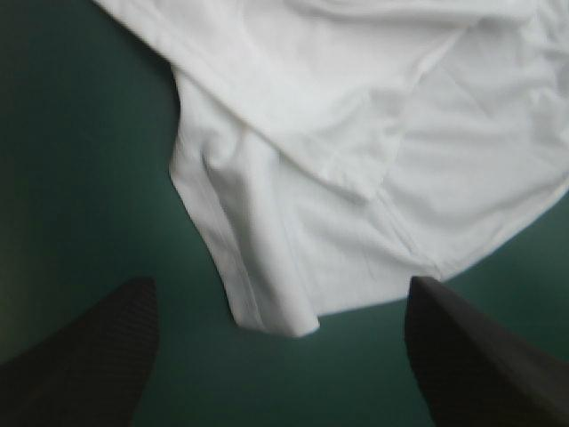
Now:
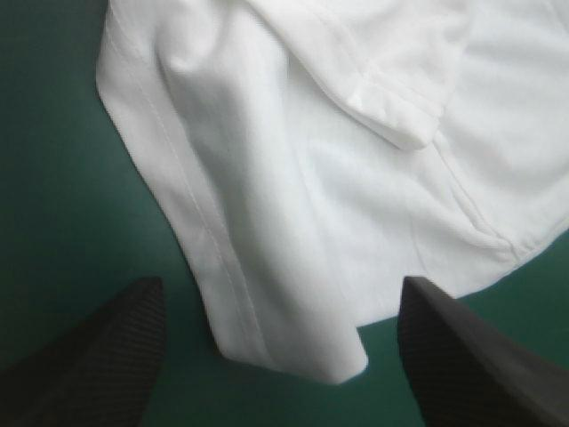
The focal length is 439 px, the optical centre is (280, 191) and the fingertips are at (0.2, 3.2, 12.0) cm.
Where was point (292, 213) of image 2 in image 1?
[277, 243]
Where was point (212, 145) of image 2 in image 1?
[232, 206]
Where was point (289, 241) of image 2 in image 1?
[274, 258]
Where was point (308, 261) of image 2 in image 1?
[285, 269]
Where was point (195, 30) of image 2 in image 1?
[223, 145]
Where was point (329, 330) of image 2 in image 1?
[294, 307]
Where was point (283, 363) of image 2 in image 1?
[269, 327]
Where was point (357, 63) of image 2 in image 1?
[324, 153]
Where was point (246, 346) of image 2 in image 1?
[250, 318]
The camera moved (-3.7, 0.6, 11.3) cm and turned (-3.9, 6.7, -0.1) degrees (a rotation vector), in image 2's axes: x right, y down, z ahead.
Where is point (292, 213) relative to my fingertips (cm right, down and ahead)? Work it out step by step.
In image 1: (277, 243)
Lens distortion: small
With the camera's turn undone = (277, 243) rotated by (3.9, -6.7, 0.1) degrees = (225, 213)
Shift in x = 225 − 292 = -67 px
Pixels from centre = 225 − 280 = -55 px
Depth = (focal length × move right − pixels from centre × move ahead) ÷ shift = (439 × (-3.7) − (-55) × 11.3) ÷ (-67) = (-1624.3 − (-621.5)) ÷ (-67) = -1002.8 ÷ (-67) = 15.0 cm
Right of the camera = (x − centre x) × depth ÷ focal length = (292 − 280) × 15.0 ÷ 439 = 0.4 cm
Down from the camera = (y − centre y) × depth ÷ focal length = (213 − 191) × 15.0 ÷ 439 = 0.8 cm
From the fingertips = (right, down, depth) − fingertips = (0.4, 0.8, 15.0) − (0.2, 3.2, 12.0) = (0.2, -2.4, 3.0) cm
Is that point where the fingertips would close? no
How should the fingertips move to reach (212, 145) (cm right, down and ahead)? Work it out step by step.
In image 1: (232, 206)
Lens distortion: small
With the camera's turn undone = (232, 206) rotated by (3.9, -6.7, 0.1) degrees = (179, 176)
Shift in x = 179 − 212 = -33 px
Pixels from centre = 179 − 280 = -101 px
Depth = (focal length × move right − pixels from centre × move ahead) ÷ shift = (439 × (-3.7) − (-101) × 11.3) ÷ (-33) = (-1624.3 − (-1141.3)) ÷ (-33) = -483 ÷ (-33) = 14.6 cm
Right of the camera = (x − centre x) × depth ÷ focal length = (212 − 280) × 14.6 ÷ 439 = -2.3 cm
Down from the camera = (y − centre y) × depth ÷ focal length = (145 − 191) × 14.6 ÷ 439 = -1.5 cm
From the fingertips = (right, down, depth) − fingertips = (-2.3, -1.5, 14.6) − (0.2, 3.2, 12.0) = (-2.5, -4.7, 2.6) cm
Is that point where the fingertips would close? no
